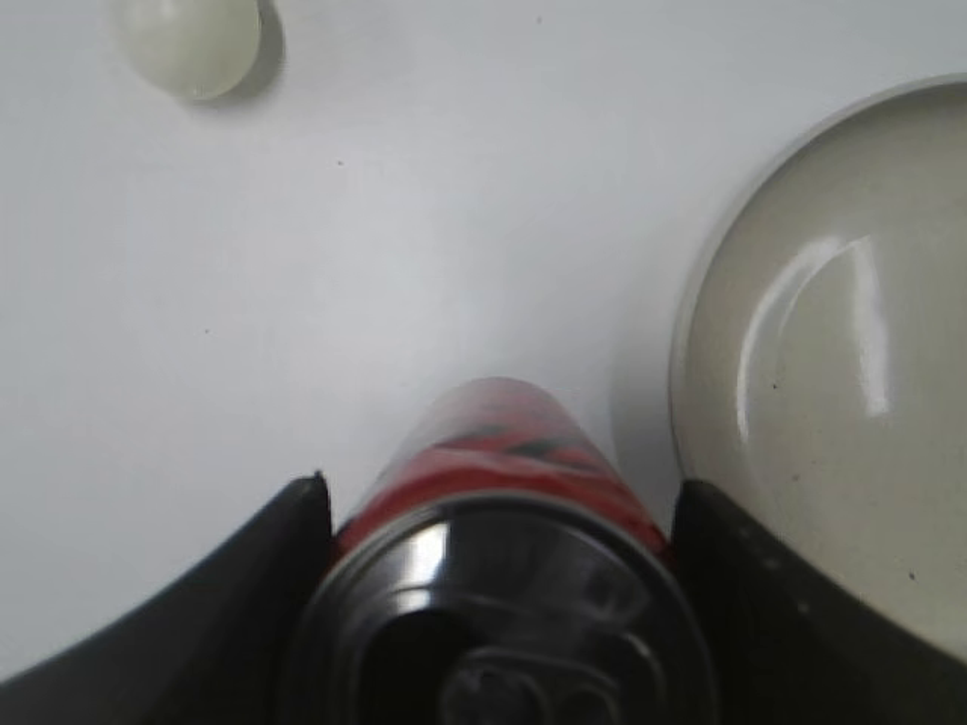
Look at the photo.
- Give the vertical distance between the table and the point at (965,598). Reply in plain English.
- It's 0.0 in up.
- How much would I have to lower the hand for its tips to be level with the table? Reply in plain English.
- I'd estimate 5.9 in.
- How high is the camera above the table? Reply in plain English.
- The camera is at 10.6 in.
